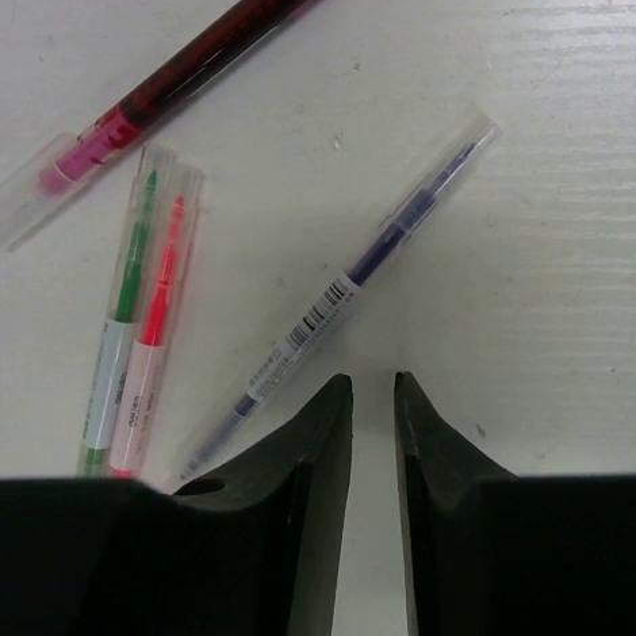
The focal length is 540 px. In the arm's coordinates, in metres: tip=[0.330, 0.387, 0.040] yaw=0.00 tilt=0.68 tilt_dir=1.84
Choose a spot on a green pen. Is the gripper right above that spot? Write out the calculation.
Green pen: pixel (156, 161)
Where the gripper would land: (380, 375)
Offset right in the picture ≈ -0.061 m
Offset up in the picture ≈ 0.062 m
Picture right, in the arm's axes = (cos(yaw), sin(yaw)) = (cos(0.00), sin(0.00)) = (1.000, 0.000)
Picture up, in the arm's axes = (-sin(yaw), cos(yaw)) = (0.000, 1.000)
Move = offset right * picture right + offset up * picture up = -0.061 * (1.000, 0.000) + 0.062 * (0.000, 1.000) = (-0.061, 0.062) m
Target = tip + move = (0.330, 0.387) + (-0.061, 0.062) = (0.269, 0.449) m
Distance to move = sqrt((-0.061)^2 + 0.062^2) = 0.087 m
Lined up (within 0.02 m)? 0.087 >= 0.02, so no
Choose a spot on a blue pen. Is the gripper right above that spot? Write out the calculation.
Blue pen: pixel (325, 314)
Where the gripper would land: (380, 375)
Offset right in the picture ≈ -0.015 m
Offset up in the picture ≈ 0.019 m
Picture right, in the arm's axes = (cos(yaw), sin(yaw)) = (cos(0.00), sin(0.00)) = (1.000, 0.000)
Picture up, in the arm's axes = (-sin(yaw), cos(yaw)) = (0.000, 1.000)
Move = offset right * picture right + offset up * picture up = -0.015 * (1.000, 0.000) + 0.019 * (0.000, 1.000) = (-0.015, 0.019) m
Target = tip + move = (0.330, 0.387) + (-0.015, 0.019) = (0.315, 0.406) m
Distance to move = sqrt((-0.015)^2 + 0.019^2) = 0.024 m
Lined up (within 0.02 m)? 0.024 >= 0.02, so no
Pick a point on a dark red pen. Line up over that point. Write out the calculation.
Dark red pen: pixel (72, 159)
Where the gripper would land: (380, 375)
Offset right in the picture ≈ -0.085 m
Offset up in the picture ≈ 0.063 m
Picture right, in the arm's axes = (cos(yaw), sin(yaw)) = (cos(0.00), sin(0.00)) = (1.000, 0.000)
Picture up, in the arm's axes = (-sin(yaw), cos(yaw)) = (0.000, 1.000)
Move = offset right * picture right + offset up * picture up = -0.085 * (1.000, 0.000) + 0.063 * (0.000, 1.000) = (-0.085, 0.063) m
Target = tip + move = (0.330, 0.387) + (-0.085, 0.063) = (0.245, 0.450) m
Distance to move = sqrt((-0.085)^2 + 0.063^2) = 0.106 m
Already lined up (within 0.02 m)? 0.106 >= 0.02, so no
